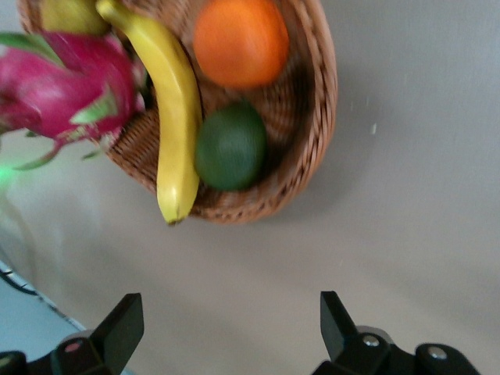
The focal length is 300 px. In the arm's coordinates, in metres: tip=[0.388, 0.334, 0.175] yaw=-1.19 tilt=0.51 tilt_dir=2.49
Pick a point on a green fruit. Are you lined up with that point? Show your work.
Green fruit: pixel (231, 147)
Spot straight below the gripper: (314, 188)
Offset right in the image ≈ -0.055 m
Offset up in the image ≈ 0.056 m
Image right, in the arm's axes = (cos(yaw), sin(yaw)) = (cos(-1.19), sin(-1.19)) = (0.372, -0.928)
Image up, in the arm's axes = (-sin(yaw), cos(yaw)) = (0.928, 0.372)
Move = offset right × image right + offset up × image up = -0.055 × (0.372, -0.928) + 0.056 × (0.928, 0.372) = (0.032, 0.072) m
New position = tip + move = (0.388, 0.334) + (0.032, 0.072) = (0.420, 0.406) m
Length of the move = √(0.032² + 0.072²) = 0.079 m
Lined up (within 0.02 m)? 0.079 ≥ 0.02, so no
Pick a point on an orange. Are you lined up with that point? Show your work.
Orange: pixel (241, 41)
Spot straight below the gripper: (314, 188)
Offset right in the image ≈ -0.038 m
Offset up in the image ≈ 0.135 m
Image right, in the arm's axes = (cos(yaw), sin(yaw)) = (cos(-1.19), sin(-1.19)) = (0.372, -0.928)
Image up, in the arm's axes = (-sin(yaw), cos(yaw)) = (0.928, 0.372)
Move = offset right × image right + offset up × image up = -0.038 × (0.372, -0.928) + 0.135 × (0.928, 0.372) = (0.111, 0.085) m
New position = tip + move = (0.388, 0.334) + (0.111, 0.085) = (0.499, 0.419) m
Length of the move = √(0.111² + 0.085²) = 0.140 m
Lined up (within 0.02 m)? 0.140 ≥ 0.02, so no
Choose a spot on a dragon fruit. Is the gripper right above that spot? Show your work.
Dragon fruit: pixel (67, 74)
Spot straight below the gripper: (314, 188)
Offset right in the image ≈ -0.180 m
Offset up in the image ≈ 0.115 m
Image right, in the arm's axes = (cos(yaw), sin(yaw)) = (cos(-1.19), sin(-1.19)) = (0.372, -0.928)
Image up, in the arm's axes = (-sin(yaw), cos(yaw)) = (0.928, 0.372)
Move = offset right × image right + offset up × image up = -0.180 × (0.372, -0.928) + 0.115 × (0.928, 0.372) = (0.040, 0.210) m
New position = tip + move = (0.388, 0.334) + (0.040, 0.210) = (0.428, 0.544) m
Length of the move = √(0.040² + 0.210²) = 0.214 m
Lined up (within 0.02 m)? 0.214 ≥ 0.02, so no
